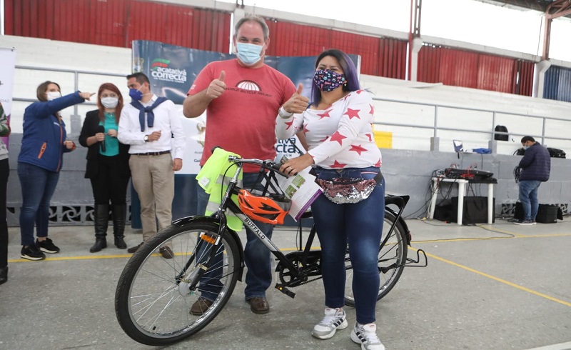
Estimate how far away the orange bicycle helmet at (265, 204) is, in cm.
204.7
